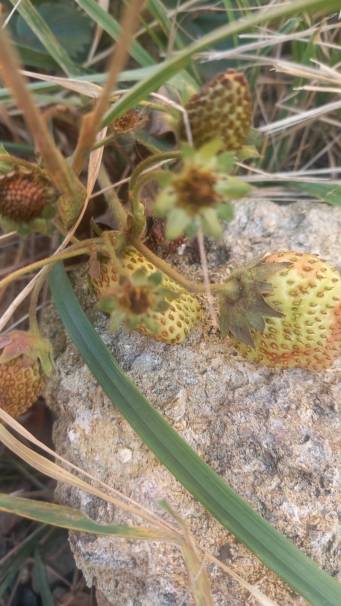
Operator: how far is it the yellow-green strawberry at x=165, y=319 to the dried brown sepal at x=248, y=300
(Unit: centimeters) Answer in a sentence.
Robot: The yellow-green strawberry at x=165, y=319 and the dried brown sepal at x=248, y=300 sit about 2.0 cm from each other.
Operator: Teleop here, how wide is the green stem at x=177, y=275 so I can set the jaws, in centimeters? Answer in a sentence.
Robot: The span of the green stem at x=177, y=275 from edge to edge is 0.2 cm.
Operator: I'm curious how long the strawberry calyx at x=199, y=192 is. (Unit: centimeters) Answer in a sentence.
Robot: Measured along its longest side, the strawberry calyx at x=199, y=192 is about 2.0 cm.
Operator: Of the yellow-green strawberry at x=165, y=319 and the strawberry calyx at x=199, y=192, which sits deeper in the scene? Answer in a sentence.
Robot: In terms of distance to the camera, between the yellow-green strawberry at x=165, y=319 and the strawberry calyx at x=199, y=192 the larger belongs to the yellow-green strawberry.
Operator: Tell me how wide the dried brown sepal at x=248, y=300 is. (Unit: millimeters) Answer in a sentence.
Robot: The real width of the dried brown sepal at x=248, y=300 is roughly 15 mm.
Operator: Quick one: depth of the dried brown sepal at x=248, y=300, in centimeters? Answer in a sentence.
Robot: Relative to the camera, the dried brown sepal at x=248, y=300 sits at a depth of 15.9 cm.
